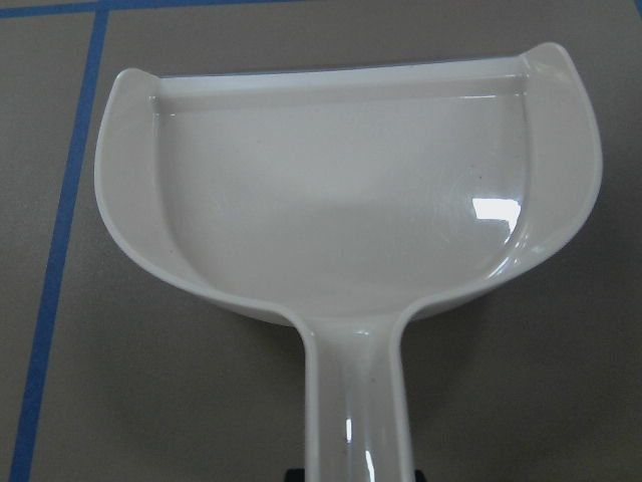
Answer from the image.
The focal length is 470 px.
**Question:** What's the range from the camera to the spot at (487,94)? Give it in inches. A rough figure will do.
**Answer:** Roughly 11 inches.

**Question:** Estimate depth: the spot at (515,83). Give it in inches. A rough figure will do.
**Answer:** Roughly 11 inches.

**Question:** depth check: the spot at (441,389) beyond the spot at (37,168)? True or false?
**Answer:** False.

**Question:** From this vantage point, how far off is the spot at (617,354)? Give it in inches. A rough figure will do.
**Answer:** Roughly 10 inches.

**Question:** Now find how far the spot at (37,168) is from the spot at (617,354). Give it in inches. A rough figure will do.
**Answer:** Roughly 14 inches.

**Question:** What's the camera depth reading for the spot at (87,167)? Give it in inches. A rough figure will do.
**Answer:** Roughly 12 inches.

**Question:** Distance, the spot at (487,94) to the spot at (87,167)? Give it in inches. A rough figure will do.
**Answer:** Roughly 10 inches.

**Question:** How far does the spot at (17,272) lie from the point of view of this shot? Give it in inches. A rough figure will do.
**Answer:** Roughly 11 inches.

